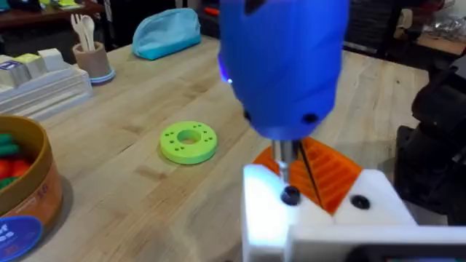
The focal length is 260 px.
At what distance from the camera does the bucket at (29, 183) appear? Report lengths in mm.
about 238 millimetres

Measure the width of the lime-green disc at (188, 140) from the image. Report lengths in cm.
about 8.5 centimetres

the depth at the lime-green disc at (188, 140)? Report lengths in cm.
about 43.2 centimetres

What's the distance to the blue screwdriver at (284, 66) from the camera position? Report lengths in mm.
about 88 millimetres

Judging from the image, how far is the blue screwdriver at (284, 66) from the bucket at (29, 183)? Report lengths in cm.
about 25.8 centimetres

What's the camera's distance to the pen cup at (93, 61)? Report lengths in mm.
about 529 millimetres

